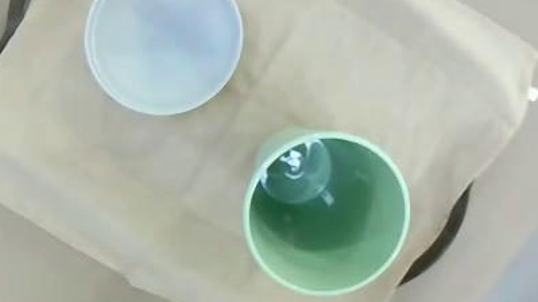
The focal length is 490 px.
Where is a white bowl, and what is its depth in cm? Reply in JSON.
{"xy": [162, 42], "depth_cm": 35.2}
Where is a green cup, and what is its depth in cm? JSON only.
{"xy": [328, 201], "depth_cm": 36.9}
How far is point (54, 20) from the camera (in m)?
0.369
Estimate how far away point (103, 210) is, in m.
0.399
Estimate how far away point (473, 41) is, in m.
0.374
